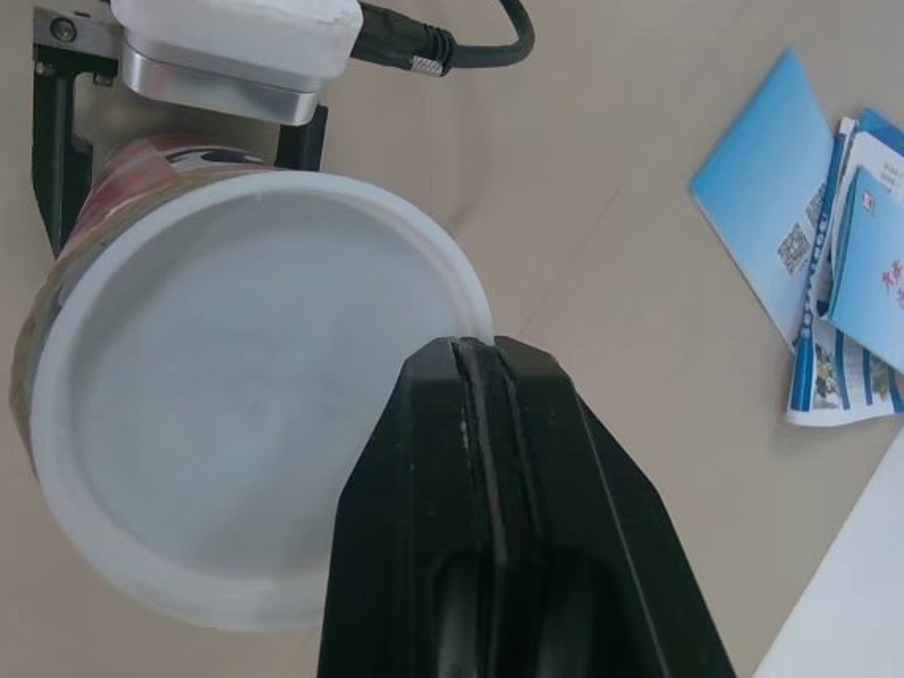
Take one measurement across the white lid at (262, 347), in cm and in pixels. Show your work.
Actual size ≈ 6.7 cm
Edge pixels: (116, 584), (363, 184)
Apparent size = √((363 - 116)² + (584 - 184)²) = 470 px
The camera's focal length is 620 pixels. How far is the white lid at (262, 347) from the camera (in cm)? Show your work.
Depth = focal length · actual size / apparent size = 620 · 6.7 / 470 = 8.8 cm
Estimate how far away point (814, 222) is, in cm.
39.4
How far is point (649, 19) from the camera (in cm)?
30.0
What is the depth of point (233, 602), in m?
0.093
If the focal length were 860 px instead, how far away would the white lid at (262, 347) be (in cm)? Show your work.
Depth = focal length · actual size / apparent size = 860 · 6.7 / 470 = 12.3 cm
